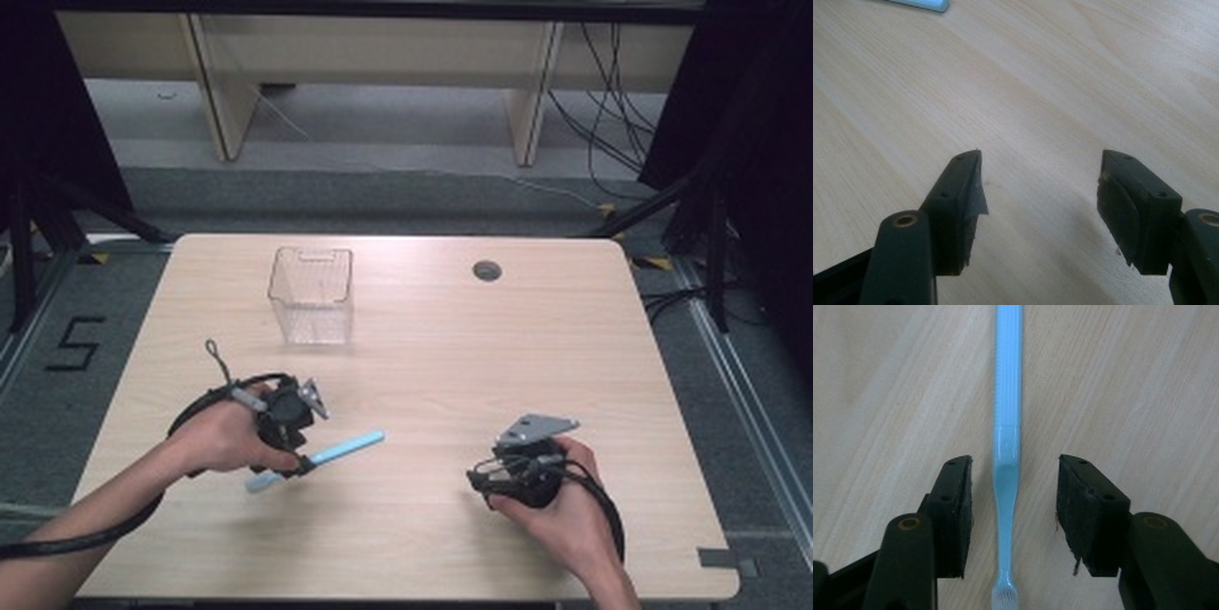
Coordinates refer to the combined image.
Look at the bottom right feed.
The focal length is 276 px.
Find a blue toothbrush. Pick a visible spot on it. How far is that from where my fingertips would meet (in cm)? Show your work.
Where the fingertips would meet: at (1018, 473), depth ≈ 11.2 cm
Blue toothbrush: at (1006, 451), depth ≈ 12.9 cm
Forward = object depth - fingertip depth = 12.9 - 11.2 = 1.7 cm
Right of the fingertips ≈ -0.4 cm
Down from the fingertips ≈ -0.9 cm
Straight-line distance = √(forward² + right² + down²) = √(1.7² + (-0.4)² + (-0.9)²) = 2.0 cm
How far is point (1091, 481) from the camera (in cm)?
7.9
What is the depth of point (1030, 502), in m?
0.131
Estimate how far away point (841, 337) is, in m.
0.131
